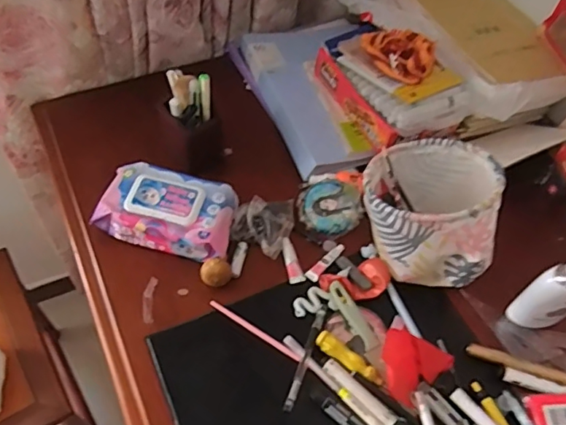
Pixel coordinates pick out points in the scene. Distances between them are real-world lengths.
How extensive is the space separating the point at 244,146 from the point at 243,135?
0.065 feet

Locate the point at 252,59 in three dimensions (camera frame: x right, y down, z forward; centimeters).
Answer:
(-5.2, -25.6, 88.6)

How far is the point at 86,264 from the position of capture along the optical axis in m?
0.686

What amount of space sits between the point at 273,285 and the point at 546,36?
57.6 cm

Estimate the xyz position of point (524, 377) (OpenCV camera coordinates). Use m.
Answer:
(0.287, 0.196, 0.626)

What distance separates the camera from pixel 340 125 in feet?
2.646

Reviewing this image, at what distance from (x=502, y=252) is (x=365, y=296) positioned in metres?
0.319

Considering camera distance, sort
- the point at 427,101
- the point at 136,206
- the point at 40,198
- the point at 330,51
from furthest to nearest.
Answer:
1. the point at 40,198
2. the point at 330,51
3. the point at 427,101
4. the point at 136,206

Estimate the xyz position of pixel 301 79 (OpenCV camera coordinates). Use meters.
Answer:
(0.030, -0.215, 0.861)

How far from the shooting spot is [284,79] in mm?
861

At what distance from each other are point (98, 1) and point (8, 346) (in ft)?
2.023

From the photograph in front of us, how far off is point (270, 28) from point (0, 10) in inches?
17.19

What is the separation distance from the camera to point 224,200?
693mm

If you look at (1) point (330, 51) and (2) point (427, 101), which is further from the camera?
(1) point (330, 51)

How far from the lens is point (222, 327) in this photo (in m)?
0.648

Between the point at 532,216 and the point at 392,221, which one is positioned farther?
the point at 532,216

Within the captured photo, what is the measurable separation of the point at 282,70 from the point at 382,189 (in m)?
0.295

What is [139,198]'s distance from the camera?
675mm

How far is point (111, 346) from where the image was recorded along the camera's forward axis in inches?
24.46

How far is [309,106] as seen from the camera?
833 millimetres

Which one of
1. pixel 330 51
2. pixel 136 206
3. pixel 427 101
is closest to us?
pixel 136 206

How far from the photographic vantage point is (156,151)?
0.819 metres

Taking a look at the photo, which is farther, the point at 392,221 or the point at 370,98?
the point at 370,98
